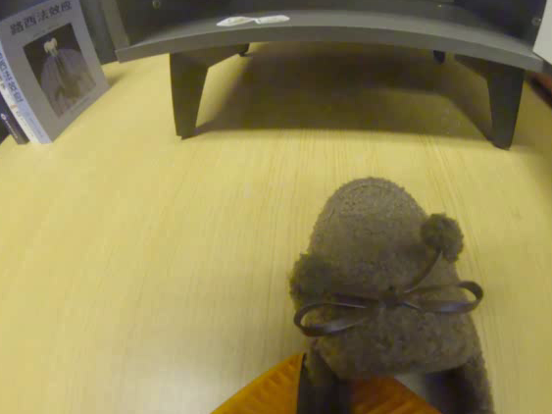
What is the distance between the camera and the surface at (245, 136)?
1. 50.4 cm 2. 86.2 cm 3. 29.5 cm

3

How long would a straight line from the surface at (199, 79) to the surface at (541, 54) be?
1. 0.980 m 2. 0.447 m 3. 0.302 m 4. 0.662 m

3

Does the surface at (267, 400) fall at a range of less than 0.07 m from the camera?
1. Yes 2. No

2

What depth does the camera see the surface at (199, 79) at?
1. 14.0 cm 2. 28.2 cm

2

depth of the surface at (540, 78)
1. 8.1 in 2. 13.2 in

2

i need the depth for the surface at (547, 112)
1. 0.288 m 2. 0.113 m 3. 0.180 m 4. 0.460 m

1

